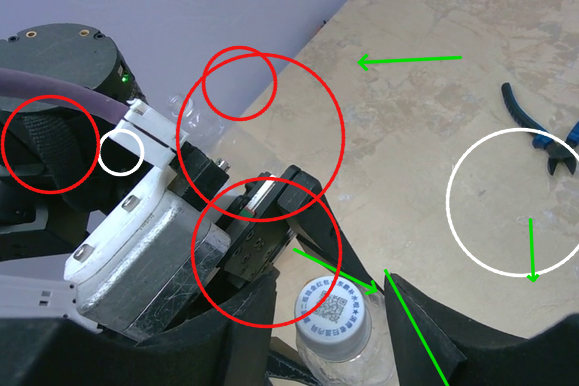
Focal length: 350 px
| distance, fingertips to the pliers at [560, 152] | 14.8 in. |
